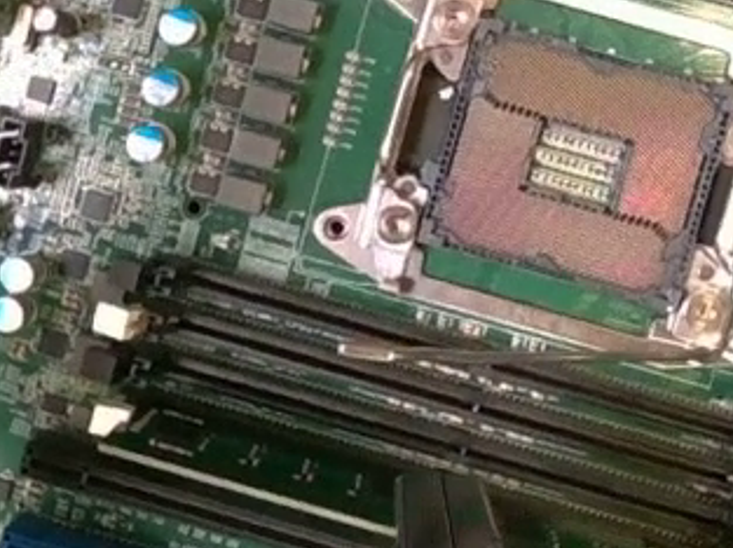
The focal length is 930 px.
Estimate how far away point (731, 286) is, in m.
0.201
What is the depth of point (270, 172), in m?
0.208
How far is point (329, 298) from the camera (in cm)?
20.9
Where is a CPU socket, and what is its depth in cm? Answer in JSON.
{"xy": [565, 167], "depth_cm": 20.5}
